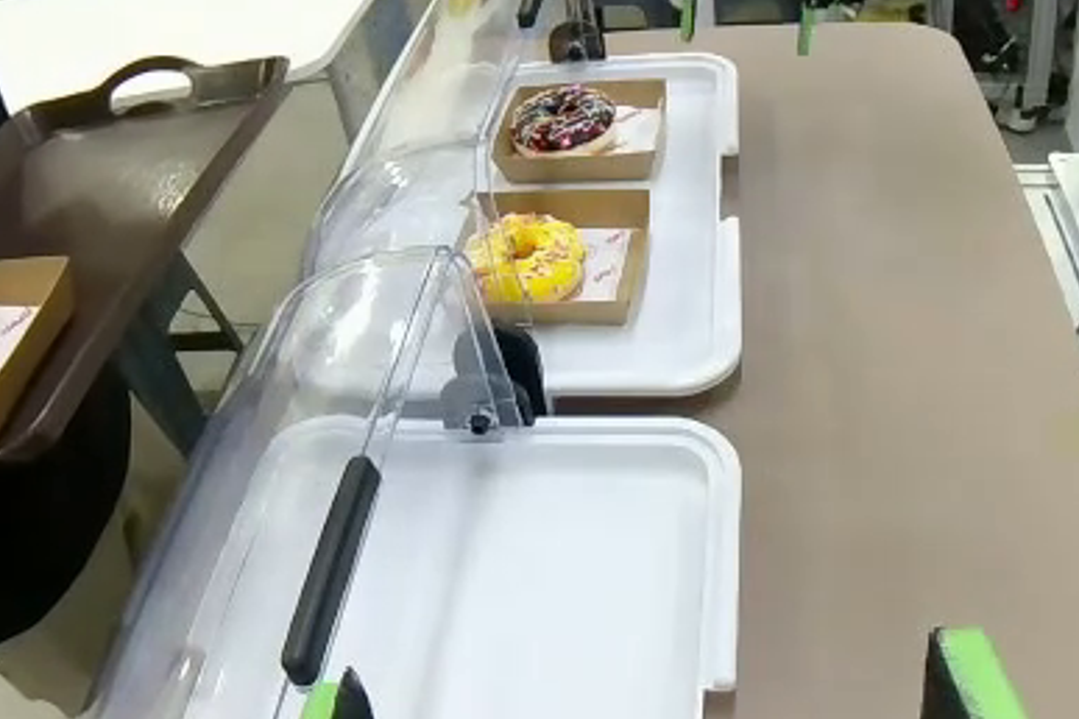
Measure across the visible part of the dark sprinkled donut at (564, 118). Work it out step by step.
Physical size ≈ 9.2 cm
Edge pixels: (514, 135), (612, 103)
Size in the image = √((612 - 514)² + (135 - 103)²) = 103 px
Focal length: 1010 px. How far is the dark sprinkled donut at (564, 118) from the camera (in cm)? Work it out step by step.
Distance = focal length × physical size / size in the image = 1010 × 9.2 / 103 = 90.2 cm
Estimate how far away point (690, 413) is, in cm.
64.5
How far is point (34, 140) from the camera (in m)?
0.645
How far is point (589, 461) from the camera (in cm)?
61.1
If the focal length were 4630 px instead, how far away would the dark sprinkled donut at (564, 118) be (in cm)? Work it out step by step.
Distance = focal length × physical size / size in the image = 4630 × 9.2 / 103 = 413.6 cm
